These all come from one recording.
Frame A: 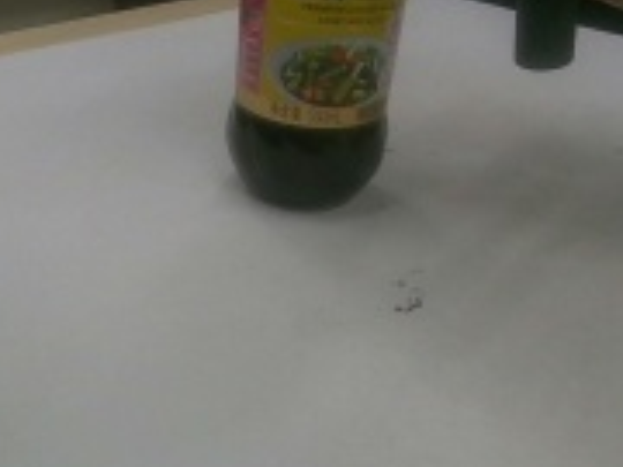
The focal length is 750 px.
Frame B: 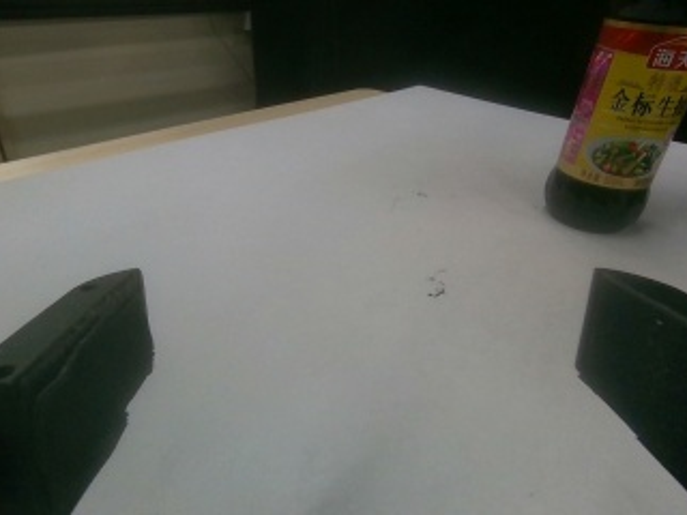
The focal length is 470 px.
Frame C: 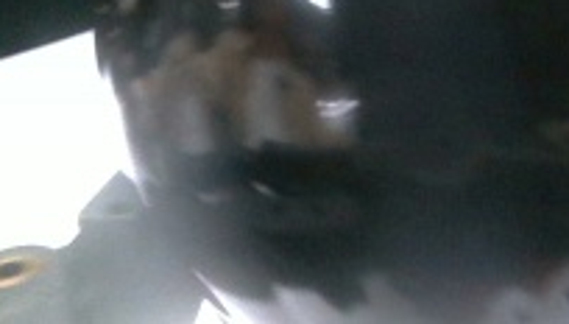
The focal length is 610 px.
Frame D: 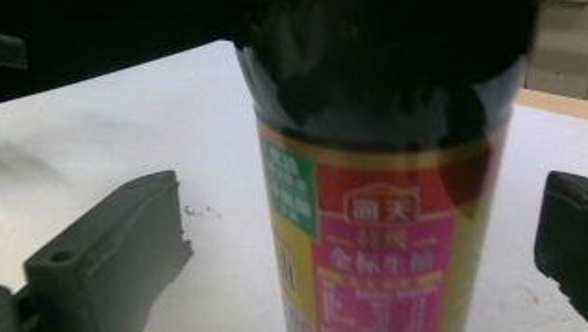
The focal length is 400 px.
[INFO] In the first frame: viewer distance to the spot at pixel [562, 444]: 208 millimeters
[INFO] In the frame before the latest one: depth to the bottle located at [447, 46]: 47 millimeters
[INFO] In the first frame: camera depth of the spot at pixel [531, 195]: 338 millimeters
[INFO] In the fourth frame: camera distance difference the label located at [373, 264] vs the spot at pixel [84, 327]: 26 millimeters
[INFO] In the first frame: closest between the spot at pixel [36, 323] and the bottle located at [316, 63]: the spot at pixel [36, 323]
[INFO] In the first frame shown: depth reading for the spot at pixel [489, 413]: 214 millimeters
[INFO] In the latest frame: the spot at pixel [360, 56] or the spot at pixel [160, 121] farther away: the spot at pixel [160, 121]
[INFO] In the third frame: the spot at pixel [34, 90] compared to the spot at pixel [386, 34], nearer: the spot at pixel [386, 34]
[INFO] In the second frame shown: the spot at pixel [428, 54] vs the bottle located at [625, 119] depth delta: 780 millimeters
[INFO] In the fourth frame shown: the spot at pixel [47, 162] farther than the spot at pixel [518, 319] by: 181 millimeters
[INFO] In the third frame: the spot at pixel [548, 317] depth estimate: 60 millimeters
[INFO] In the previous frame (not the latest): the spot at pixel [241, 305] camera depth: 71 millimeters
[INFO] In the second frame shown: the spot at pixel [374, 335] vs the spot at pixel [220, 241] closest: the spot at pixel [374, 335]
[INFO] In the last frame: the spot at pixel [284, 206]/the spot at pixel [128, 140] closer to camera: the spot at pixel [284, 206]
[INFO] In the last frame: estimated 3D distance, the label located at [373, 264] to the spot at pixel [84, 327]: 55 millimeters
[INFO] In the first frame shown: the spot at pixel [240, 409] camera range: 201 millimeters
